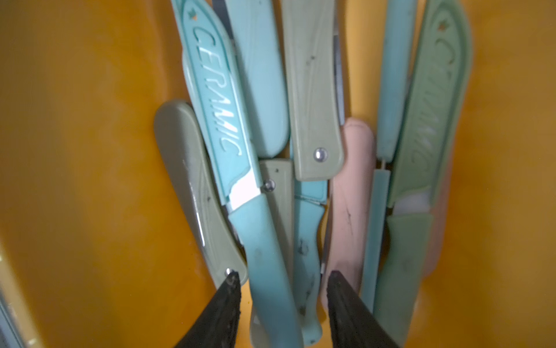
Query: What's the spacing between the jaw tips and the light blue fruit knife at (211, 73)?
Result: 9.5 centimetres
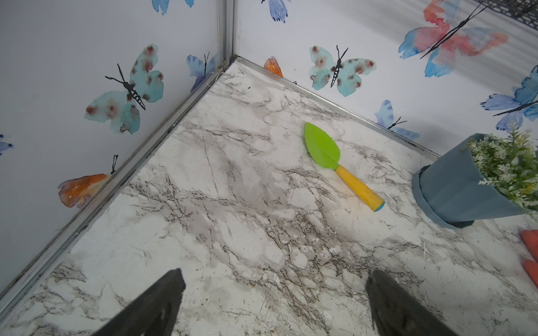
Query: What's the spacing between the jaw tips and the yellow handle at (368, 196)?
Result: 30.3 centimetres
